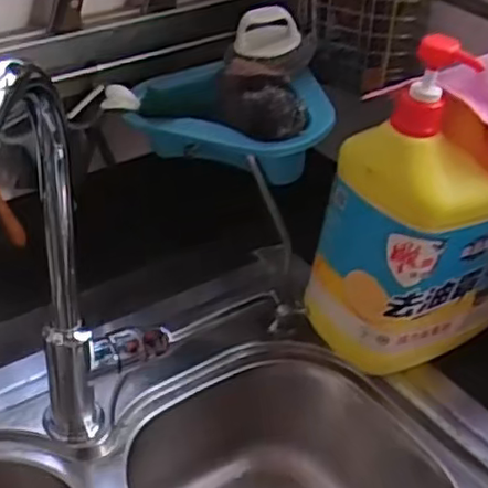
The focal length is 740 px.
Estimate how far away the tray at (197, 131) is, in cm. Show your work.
Endpoints: (133, 86), (328, 135)
Actual size ≈ 19.9 cm
Size in pixels = √((328 − 133)² + (135 − 86)²) = 201 px
Depth = focal length × actual size / size in pixels = 740 × 19.9 / 201 = 73.3 cm
